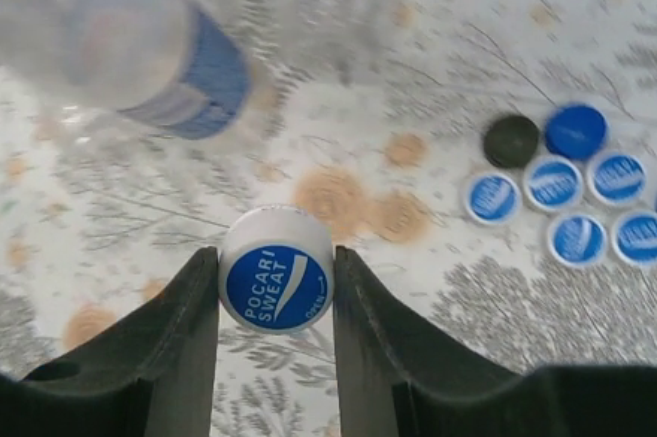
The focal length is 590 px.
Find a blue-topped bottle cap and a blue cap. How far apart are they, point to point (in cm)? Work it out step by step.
Blue-topped bottle cap: at (577, 234), depth: about 30.0 cm
Blue cap: at (574, 133), depth: about 30.7 cm
Gap in the image plane: about 5.3 cm
Depth gap = 30.7 - 30.0 = 0.7 cm
Total distance = sqrt(gap in the image plane^2 + depth gap^2) = sqrt(5.3^2 + 0.7^2) = 5.3 cm
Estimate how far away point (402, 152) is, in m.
0.34
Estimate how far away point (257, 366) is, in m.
0.35
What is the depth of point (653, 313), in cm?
30.3
